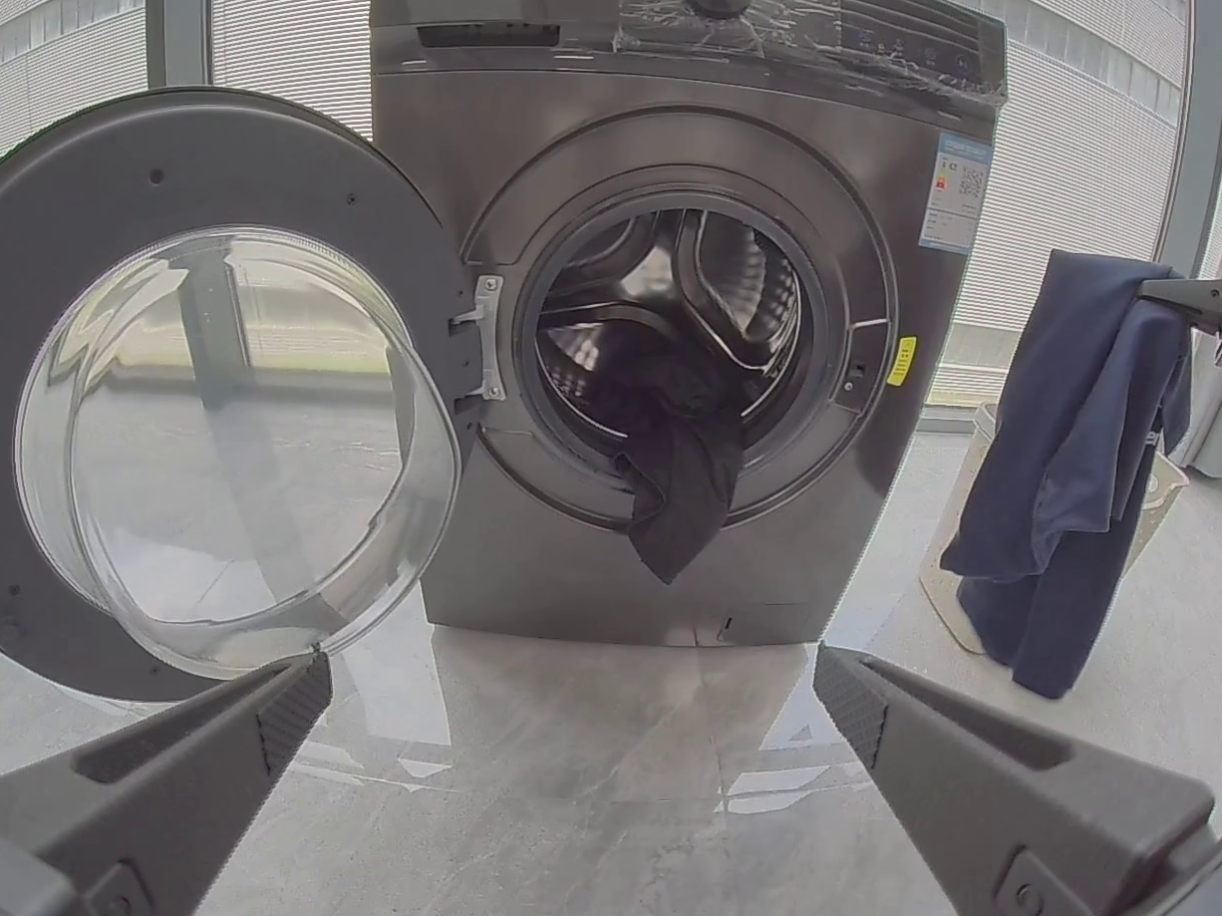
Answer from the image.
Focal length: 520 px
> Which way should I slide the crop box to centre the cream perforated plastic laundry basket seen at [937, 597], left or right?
right
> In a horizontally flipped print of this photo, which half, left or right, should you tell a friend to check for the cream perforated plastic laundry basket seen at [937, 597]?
left
